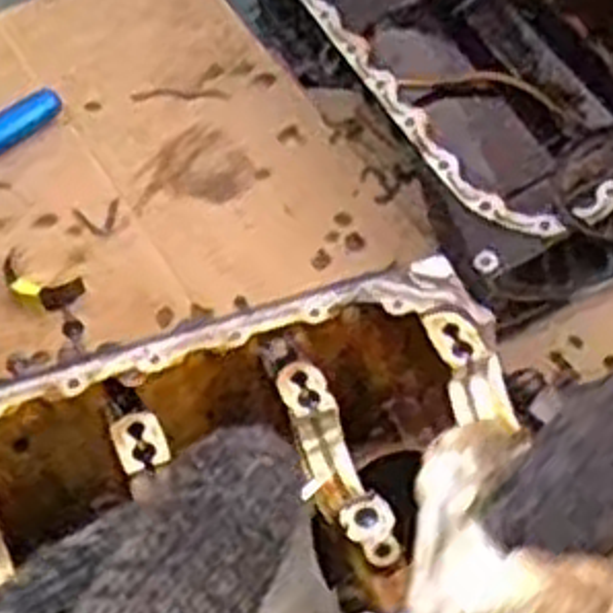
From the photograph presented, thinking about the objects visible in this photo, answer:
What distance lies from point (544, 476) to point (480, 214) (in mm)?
802

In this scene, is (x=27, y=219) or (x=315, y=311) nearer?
(x=315, y=311)

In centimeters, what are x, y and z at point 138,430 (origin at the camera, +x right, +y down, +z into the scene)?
(-9.1, 6.8, 72.7)

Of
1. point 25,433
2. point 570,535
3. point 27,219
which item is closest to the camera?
point 570,535

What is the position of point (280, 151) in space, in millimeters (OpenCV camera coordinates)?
(-22, -139, 1197)

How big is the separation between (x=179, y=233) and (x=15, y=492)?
0.44 metres

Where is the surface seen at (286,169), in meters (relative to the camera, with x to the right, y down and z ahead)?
(-0.016, -0.121, 1.184)

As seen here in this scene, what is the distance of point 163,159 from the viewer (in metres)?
1.22

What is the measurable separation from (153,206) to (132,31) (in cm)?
22.1

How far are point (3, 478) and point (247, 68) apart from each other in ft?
2.01

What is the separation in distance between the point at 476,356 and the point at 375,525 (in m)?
0.13

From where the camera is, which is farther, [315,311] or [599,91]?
[599,91]

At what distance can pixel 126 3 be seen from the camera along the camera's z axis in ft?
4.39

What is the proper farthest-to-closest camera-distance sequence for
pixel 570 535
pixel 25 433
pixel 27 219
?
pixel 27 219 > pixel 25 433 > pixel 570 535

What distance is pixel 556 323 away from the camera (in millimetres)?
1038

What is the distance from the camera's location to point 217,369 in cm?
76.4

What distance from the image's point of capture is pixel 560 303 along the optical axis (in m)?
1.04

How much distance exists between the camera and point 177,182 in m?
1.21

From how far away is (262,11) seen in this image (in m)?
1.31

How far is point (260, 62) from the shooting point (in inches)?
49.32

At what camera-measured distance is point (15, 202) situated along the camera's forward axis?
1165mm

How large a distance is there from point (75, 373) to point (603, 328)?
0.48 metres
